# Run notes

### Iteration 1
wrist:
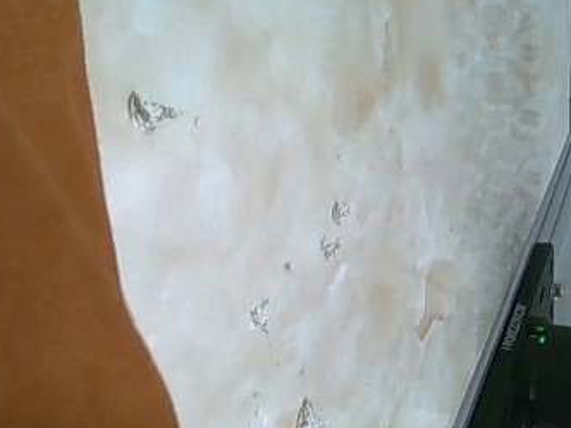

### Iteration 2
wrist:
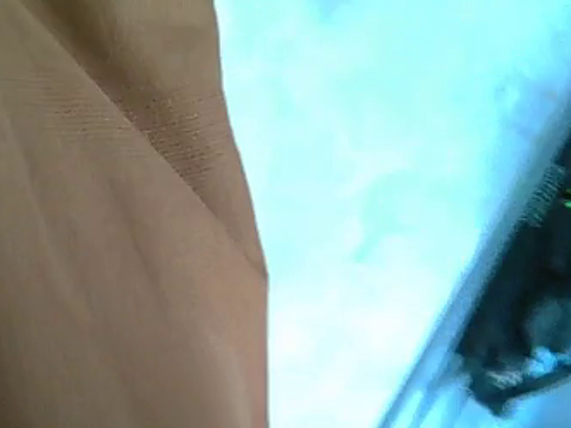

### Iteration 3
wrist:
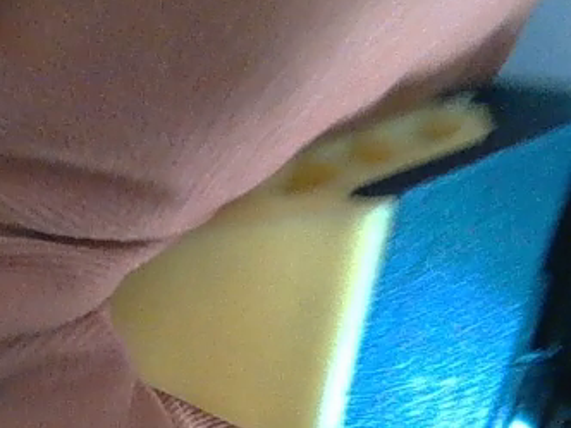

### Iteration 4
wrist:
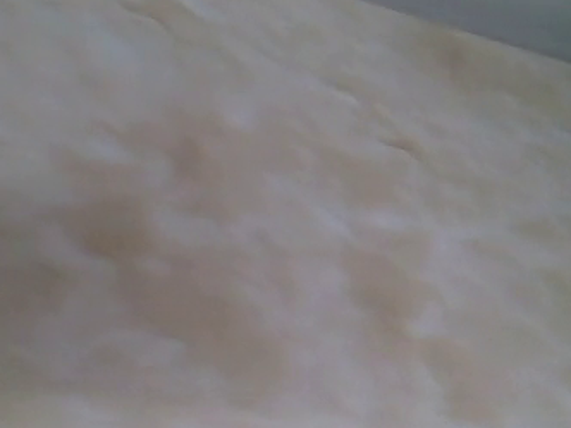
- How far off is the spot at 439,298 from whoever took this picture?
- Approximately 34.3 cm
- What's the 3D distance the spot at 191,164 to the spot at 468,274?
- Approximately 15.2 cm
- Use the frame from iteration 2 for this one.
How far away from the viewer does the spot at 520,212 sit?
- Approximately 36.3 cm
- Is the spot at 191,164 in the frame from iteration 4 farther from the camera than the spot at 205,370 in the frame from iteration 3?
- Yes
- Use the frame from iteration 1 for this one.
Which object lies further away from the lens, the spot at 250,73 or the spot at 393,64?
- The spot at 393,64
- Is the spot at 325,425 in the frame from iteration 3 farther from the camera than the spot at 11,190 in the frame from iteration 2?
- Yes
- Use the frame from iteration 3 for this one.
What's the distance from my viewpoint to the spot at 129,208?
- Approximately 6.8 cm
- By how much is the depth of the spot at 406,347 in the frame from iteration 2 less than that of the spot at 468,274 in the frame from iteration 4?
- 7.1 cm
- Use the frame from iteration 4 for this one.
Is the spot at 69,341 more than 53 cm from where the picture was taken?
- No
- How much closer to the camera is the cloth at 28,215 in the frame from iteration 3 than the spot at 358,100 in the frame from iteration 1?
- 11.7 cm
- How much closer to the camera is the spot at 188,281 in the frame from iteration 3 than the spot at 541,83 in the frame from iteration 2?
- 27.0 cm
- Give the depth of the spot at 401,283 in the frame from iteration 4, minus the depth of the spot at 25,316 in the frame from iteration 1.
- 26.3 cm
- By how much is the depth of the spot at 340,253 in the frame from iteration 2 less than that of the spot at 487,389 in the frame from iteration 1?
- 10.7 cm
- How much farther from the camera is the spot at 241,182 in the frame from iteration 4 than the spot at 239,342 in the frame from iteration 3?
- 24.0 cm
